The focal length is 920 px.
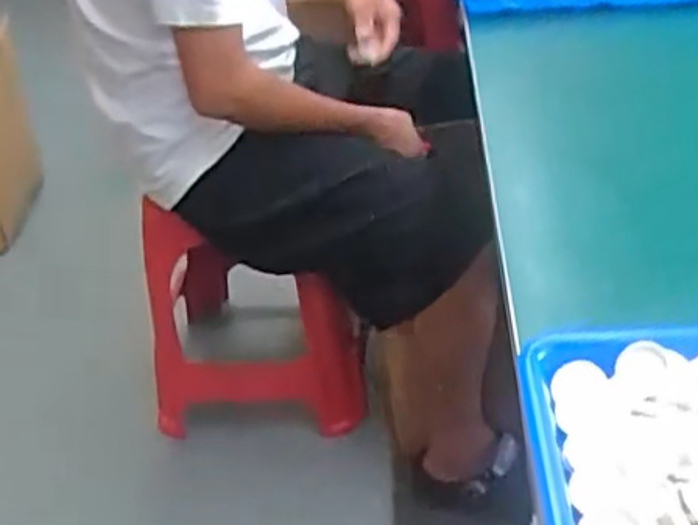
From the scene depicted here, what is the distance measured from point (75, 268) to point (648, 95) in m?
1.31

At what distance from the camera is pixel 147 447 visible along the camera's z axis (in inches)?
79.16

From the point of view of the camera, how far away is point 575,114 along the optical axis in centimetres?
104.4

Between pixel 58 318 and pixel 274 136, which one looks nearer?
pixel 274 136

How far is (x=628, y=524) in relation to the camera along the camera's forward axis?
1.442ft

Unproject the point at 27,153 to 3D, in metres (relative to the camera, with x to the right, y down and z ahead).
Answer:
(-0.602, -0.205, 1.735)

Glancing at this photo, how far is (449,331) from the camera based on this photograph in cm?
129.7

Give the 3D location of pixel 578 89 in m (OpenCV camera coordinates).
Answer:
(0.256, -0.193, 1.011)

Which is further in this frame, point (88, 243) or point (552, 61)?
point (88, 243)

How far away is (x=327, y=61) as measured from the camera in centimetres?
128.8

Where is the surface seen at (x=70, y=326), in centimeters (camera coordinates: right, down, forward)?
(-58.8, 13.4, 197.5)

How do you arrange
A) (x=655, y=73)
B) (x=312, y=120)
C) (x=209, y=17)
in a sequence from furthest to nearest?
1. (x=312, y=120)
2. (x=209, y=17)
3. (x=655, y=73)

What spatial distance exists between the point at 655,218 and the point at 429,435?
53.6 cm

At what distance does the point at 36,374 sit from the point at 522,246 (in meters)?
1.32

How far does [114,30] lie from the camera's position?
4.072 ft

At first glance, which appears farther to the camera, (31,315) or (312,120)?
(31,315)

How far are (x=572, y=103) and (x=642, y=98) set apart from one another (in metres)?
0.08

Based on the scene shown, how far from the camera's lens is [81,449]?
6.685 feet

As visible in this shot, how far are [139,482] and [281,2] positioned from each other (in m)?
1.05

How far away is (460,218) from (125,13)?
1.690 feet

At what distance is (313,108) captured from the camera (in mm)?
1169

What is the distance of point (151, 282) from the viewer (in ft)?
4.81

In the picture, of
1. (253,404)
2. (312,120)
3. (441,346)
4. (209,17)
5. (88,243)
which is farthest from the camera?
(88,243)
